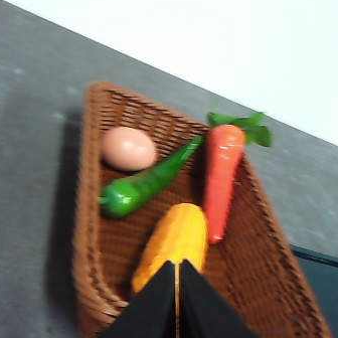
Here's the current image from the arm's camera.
The distance of the elongated yellow-orange corn cob located at (172, 247) from the green chilli pepper located at (142, 184) is about 9cm.
The surface at (144, 222) lies at a distance from the surface at (137, 308) of about 33cm.
In this photo, of the elongated yellow-orange corn cob located at (172, 247) and the green chilli pepper located at (142, 184), the more distant one is the green chilli pepper.
Looking through the camera, the surface at (322, 28) is about 82cm away.
From the surface at (19, 73) to the surface at (292, 81) it is 54cm.
The distance from the camera to the surface at (144, 222) is 43cm.
